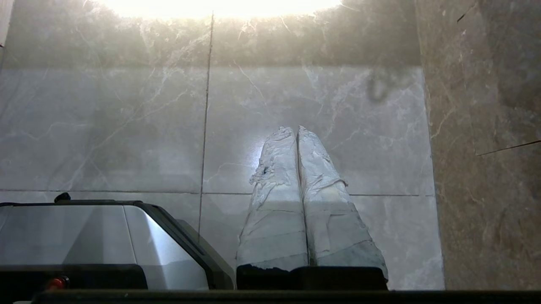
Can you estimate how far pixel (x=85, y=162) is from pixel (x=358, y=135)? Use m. About 0.672 m apart.
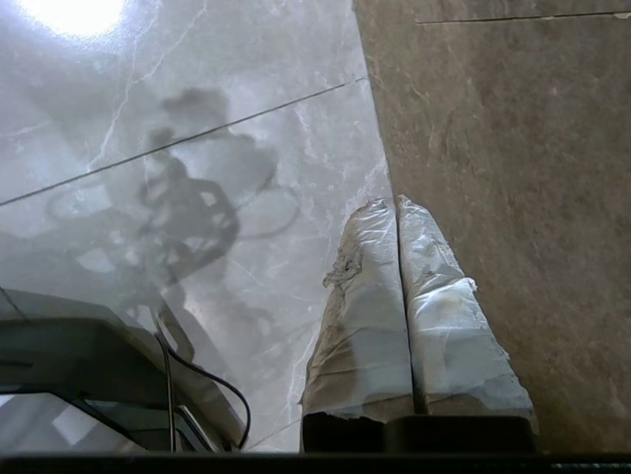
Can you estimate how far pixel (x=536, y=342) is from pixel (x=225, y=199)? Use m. About 0.465 m apart.
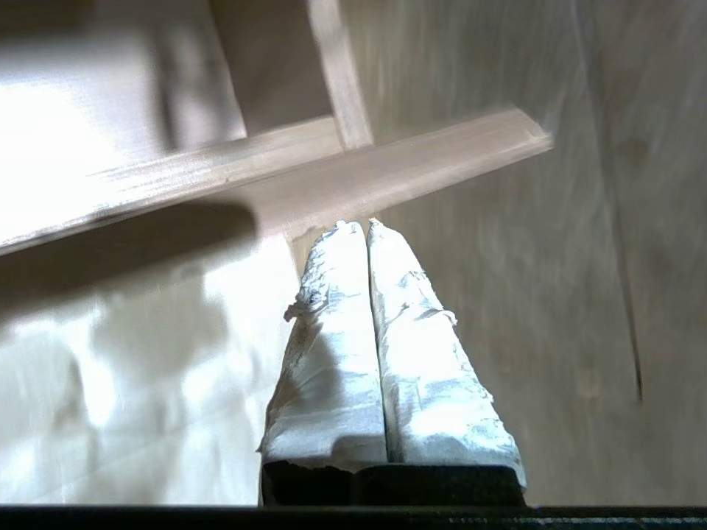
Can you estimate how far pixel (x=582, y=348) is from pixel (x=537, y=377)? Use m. About 0.049 m apart.
